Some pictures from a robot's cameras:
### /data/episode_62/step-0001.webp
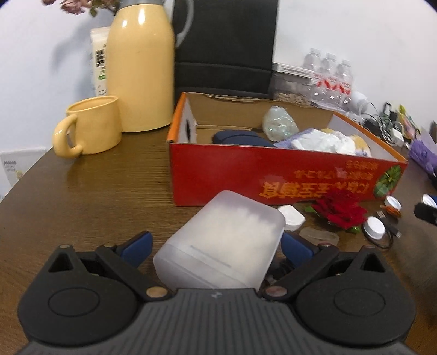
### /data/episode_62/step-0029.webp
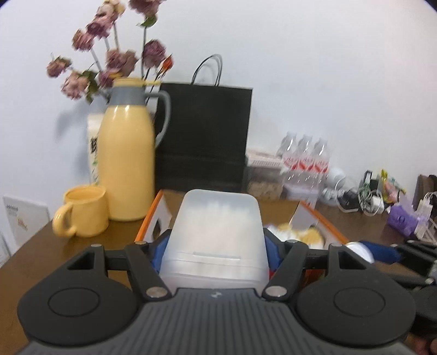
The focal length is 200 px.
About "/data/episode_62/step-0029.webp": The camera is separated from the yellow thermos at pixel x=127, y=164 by 39.7 cm.
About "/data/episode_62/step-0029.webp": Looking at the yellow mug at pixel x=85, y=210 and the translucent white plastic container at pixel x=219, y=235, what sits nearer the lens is the translucent white plastic container.
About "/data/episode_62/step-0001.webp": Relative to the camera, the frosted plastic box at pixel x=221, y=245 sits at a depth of 11.5 cm.
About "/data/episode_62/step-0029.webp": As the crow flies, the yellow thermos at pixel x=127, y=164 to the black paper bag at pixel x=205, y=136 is 22.7 cm.
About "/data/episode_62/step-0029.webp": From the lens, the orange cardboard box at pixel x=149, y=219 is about 31.2 cm away.
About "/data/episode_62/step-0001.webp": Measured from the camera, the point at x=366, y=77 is 53.5 cm away.
